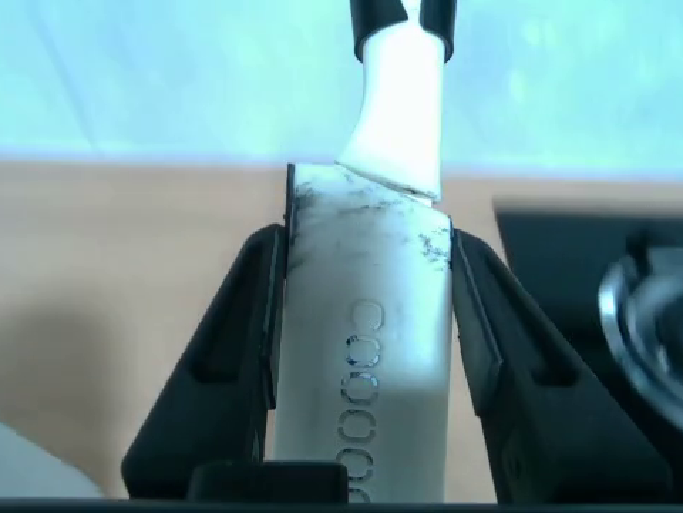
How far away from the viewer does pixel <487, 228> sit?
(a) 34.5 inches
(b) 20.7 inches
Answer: b
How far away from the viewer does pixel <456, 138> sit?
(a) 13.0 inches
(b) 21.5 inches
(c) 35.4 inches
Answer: b
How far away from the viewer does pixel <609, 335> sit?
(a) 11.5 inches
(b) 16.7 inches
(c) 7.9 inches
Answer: b
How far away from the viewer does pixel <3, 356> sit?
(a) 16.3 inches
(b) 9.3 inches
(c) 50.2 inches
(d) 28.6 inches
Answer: a
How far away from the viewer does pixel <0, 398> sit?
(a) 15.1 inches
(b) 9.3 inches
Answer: a
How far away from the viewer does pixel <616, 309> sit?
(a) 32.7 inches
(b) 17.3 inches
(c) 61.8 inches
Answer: b
